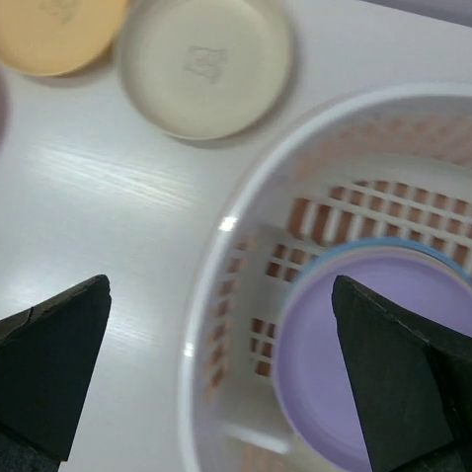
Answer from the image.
Operator: Which direction, left or right, aligns the end effector with the lavender plate at (x=312, y=348)?
(A) left (B) right
Robot: (B) right
Operator: Along the gripper's forward direction, how far do the fingertips have left to the lavender plate at (x=312, y=348)?
(A) 71 mm (B) 35 mm (C) 50 mm
Robot: (A) 71 mm
